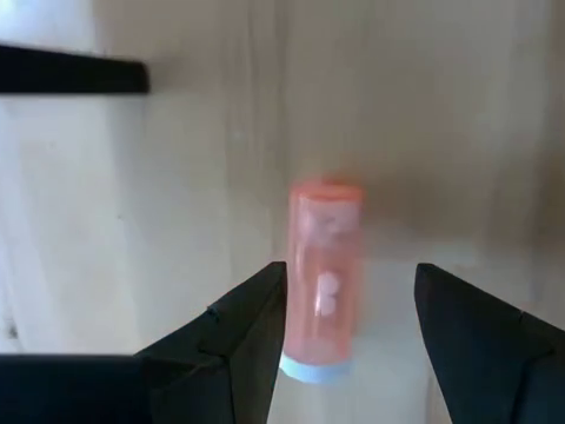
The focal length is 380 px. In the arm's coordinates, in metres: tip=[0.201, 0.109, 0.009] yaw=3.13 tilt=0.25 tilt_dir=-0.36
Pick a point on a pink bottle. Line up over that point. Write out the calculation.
Pink bottle: at (324, 279)
Where the gripper would land: (369, 251)
Offset right in the image ~ -0.014 m
Offset up in the image ~ -0.007 m
Image right, in the arm's axes = (cos(yaw), sin(yaw)) = (cos(3.13), sin(3.13)) = (-1.000, 0.012)
Image up, in the arm's axes = (-sin(yaw), cos(yaw)) = (-0.012, -1.000)
Move = offset right * image right + offset up * image up = -0.014 * (-1.000, 0.012) + (-0.007) * (-0.012, -1.000) = (0.014, 0.007) m
Goal = tip + move = (0.201, 0.109) + (0.014, 0.007) = (0.215, 0.116) m
Distance to move = sqrt(0.014**2 + 0.007**2) = 0.016 m
Lined up before moving (within 0.02 m)? 0.016 < 0.02, so yes
